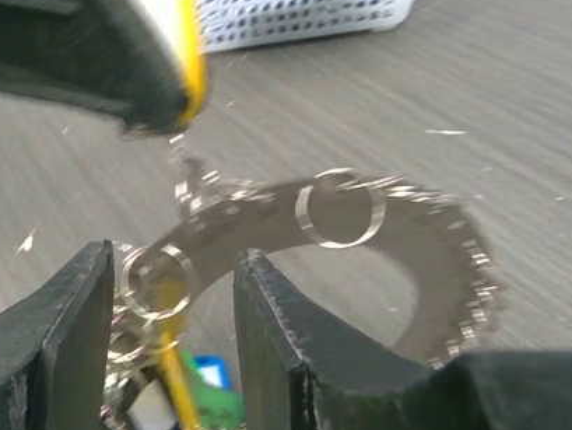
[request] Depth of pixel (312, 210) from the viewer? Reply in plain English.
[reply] I'd estimate 17.4 cm.
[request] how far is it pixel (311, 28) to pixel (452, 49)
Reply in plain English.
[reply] Just about 11.0 cm.
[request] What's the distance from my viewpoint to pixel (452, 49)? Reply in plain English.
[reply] Somewhere near 48.6 cm.
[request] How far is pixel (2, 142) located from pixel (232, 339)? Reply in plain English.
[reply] 28.5 cm or so.
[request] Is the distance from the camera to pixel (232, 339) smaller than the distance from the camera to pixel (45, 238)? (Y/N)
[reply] Y
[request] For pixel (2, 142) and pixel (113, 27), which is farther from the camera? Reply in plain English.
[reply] Probably pixel (2, 142).
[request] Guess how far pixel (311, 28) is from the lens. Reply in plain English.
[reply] Roughly 50.1 cm.
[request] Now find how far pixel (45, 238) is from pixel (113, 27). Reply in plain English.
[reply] approx 29.2 cm
